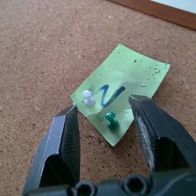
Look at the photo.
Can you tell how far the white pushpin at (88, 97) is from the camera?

The estimated depth of the white pushpin at (88, 97) from the camera is 13.2 centimetres.

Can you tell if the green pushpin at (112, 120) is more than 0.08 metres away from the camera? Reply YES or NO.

YES

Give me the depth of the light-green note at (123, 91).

The z-distance from the camera to the light-green note at (123, 91) is 13.6 centimetres.

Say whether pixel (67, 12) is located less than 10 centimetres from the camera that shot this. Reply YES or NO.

NO

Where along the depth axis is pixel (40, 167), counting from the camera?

The camera sees pixel (40, 167) at a depth of 6.1 centimetres.

